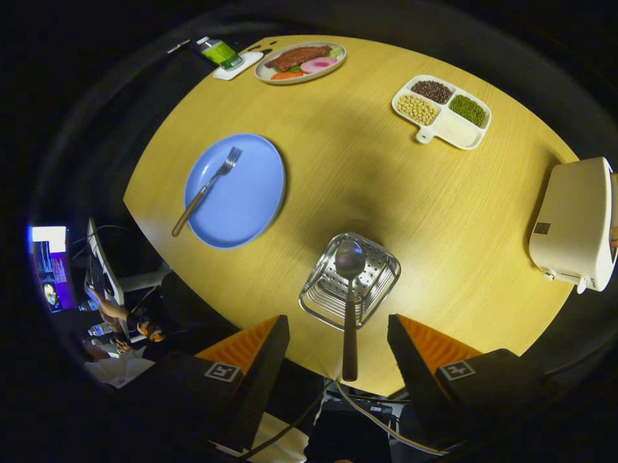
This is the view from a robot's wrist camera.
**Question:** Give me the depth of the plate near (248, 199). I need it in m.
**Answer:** Around 0.329 m.

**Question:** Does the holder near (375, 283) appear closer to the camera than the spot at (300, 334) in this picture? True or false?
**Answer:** true

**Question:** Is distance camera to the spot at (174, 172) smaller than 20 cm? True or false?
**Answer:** false

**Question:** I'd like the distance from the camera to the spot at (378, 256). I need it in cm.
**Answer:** Estimated at 26.8 cm.

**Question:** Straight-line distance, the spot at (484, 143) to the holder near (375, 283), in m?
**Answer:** Somewhere around 0.328 m.

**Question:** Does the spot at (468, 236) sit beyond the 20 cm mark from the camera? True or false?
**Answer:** true

